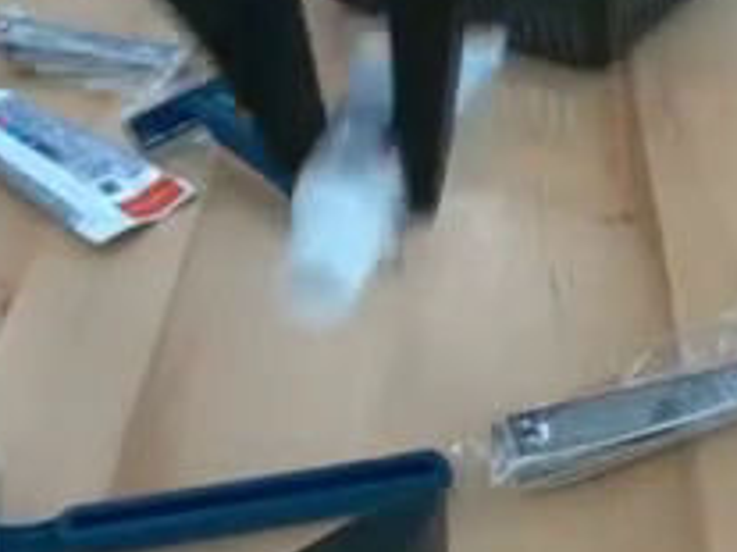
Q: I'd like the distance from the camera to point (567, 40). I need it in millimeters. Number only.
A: 395
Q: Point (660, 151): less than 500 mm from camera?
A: yes
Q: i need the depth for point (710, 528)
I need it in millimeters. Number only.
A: 239
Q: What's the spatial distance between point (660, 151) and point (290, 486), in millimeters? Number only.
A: 163
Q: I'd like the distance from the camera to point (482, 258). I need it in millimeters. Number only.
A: 329
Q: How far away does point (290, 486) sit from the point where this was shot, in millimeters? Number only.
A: 266
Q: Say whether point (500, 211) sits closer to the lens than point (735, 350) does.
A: no
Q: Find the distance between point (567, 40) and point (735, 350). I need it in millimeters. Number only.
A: 155
